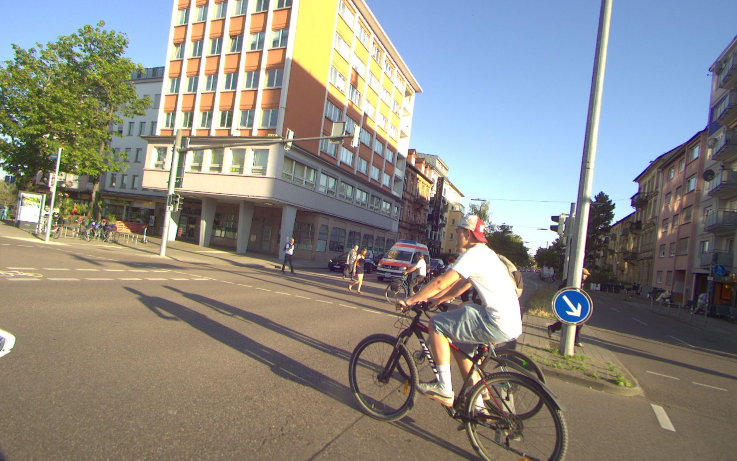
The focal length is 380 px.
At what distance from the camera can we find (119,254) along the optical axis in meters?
17.2

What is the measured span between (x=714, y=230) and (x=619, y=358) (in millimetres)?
29364

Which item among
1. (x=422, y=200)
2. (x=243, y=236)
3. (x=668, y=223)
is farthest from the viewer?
(x=422, y=200)

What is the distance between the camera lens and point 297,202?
2855cm

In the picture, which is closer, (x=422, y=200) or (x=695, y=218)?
(x=695, y=218)

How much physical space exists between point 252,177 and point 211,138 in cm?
473

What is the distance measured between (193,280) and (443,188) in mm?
61988

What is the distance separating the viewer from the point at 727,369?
29.2 feet

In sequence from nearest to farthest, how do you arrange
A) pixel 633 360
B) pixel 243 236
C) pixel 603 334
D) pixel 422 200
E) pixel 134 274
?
1. pixel 633 360
2. pixel 134 274
3. pixel 603 334
4. pixel 243 236
5. pixel 422 200

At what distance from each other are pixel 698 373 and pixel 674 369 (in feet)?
1.58

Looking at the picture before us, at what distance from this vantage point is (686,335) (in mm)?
15225

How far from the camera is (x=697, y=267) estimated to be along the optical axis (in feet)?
106

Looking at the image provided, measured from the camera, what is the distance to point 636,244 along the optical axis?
181ft

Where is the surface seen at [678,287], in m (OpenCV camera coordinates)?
(29.94, 4.40, 36.76)

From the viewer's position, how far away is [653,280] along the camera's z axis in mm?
45138

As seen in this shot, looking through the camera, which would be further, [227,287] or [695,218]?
[695,218]

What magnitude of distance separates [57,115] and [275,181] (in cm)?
1380

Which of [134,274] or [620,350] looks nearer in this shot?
[620,350]

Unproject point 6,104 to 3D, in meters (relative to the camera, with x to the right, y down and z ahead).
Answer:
(-28.25, -10.17, 29.44)

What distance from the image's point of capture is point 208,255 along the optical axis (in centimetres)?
2387

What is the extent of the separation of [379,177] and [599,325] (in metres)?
32.0

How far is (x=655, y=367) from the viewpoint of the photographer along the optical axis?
771 cm

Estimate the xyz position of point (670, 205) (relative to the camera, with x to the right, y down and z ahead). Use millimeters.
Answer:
(33223, -3767, 41908)
